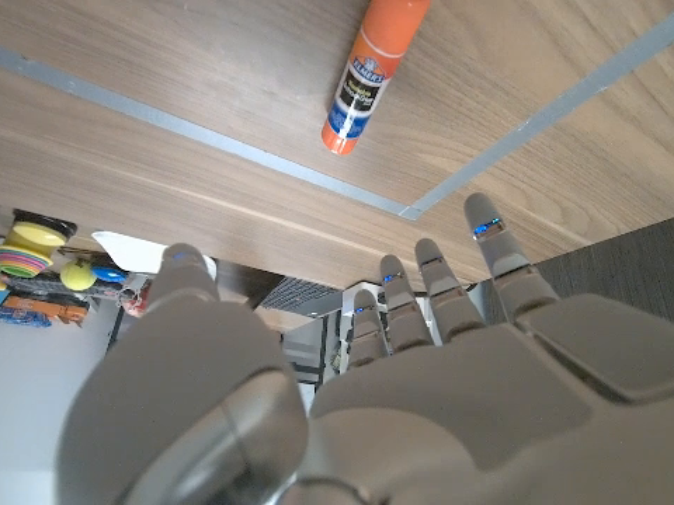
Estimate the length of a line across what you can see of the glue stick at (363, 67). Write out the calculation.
Real size ≈ 2.6 cm
Edges: (348, 60), (390, 81)
Size in the image = sqrt((390 - 348)^2 + (81 - 60)^2) = 47 px
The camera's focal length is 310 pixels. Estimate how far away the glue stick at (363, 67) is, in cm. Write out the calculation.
Distance = focal length * real size / size in the image = 310 * 2.6 / 47 = 17.1 cm
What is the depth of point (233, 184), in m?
0.324
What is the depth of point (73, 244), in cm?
61.9
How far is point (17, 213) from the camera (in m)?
0.487
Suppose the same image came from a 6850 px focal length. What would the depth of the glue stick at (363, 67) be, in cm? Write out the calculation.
Distance = focal length * real size / size in the image = 6850 * 2.6 / 47 = 378.9 cm
